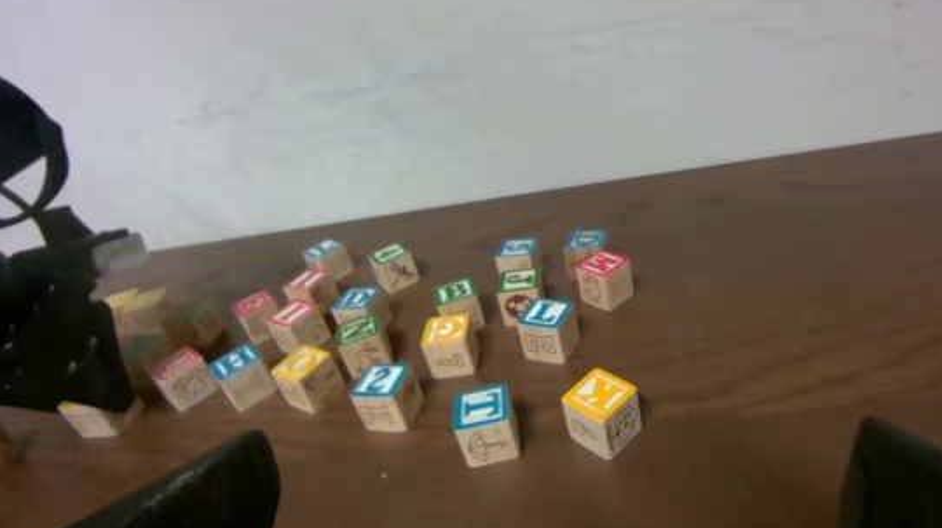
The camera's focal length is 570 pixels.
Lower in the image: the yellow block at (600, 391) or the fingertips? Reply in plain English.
In the image, the fingertips appear lower than the yellow block at (600, 391).
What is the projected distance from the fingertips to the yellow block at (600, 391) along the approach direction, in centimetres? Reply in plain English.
Measured along the approach axis, the fingertips are short of the yellow block at (600, 391) by 17.6 centimetres.
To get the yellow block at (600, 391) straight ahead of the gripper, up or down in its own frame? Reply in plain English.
For pointing at the yellow block at (600, 391), the required vertical shift in the gripper's own frame is down.
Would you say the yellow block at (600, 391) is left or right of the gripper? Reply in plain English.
To bring the tool in line with the yellow block at (600, 391), nudge it right.
